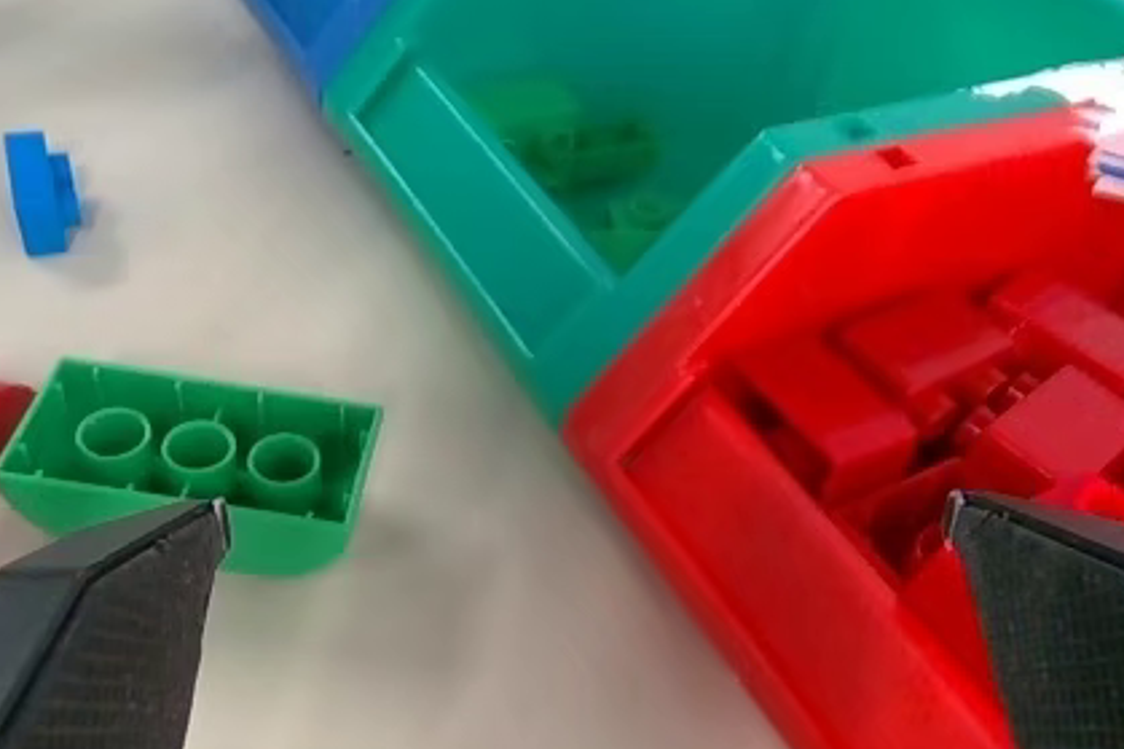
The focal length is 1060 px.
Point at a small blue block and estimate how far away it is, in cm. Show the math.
Pixel: (41, 178)
Opposite edges: (30, 133), (57, 254)
Apparent size = sqrt((57 - 30)**2 + (254 - 133)**2) = 124 px
Real size ~ 2.9 cm
Distance = focal length * real size / apparent size = 1060 * 2.9 / 124 = 24.8 cm
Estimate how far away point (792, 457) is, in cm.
18.6
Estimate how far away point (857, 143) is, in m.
0.18
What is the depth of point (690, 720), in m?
0.19
